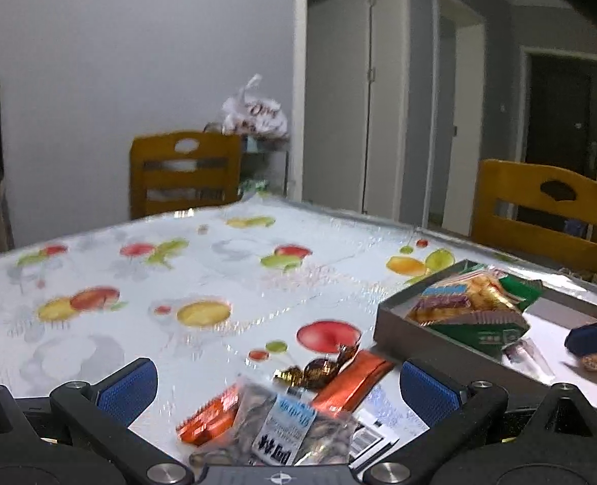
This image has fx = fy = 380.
**Question:** As seen in the photo, which lies farther from the camera: the spot at (561,141) or the spot at (361,266)?
**Answer:** The spot at (561,141).

**Question:** For the log: distance between the spot at (454,422) and the spot at (561,141)?
**Answer:** 4404 mm.

**Question:** Can you measure the spot at (361,266) to the spot at (501,130)?
**Answer:** 3828 mm.

**Question:** the depth at the spot at (454,422)?
**Answer:** 77 mm.

**Question:** The spot at (57,367) or the spot at (368,333), farther from camera?
**Answer:** The spot at (368,333).

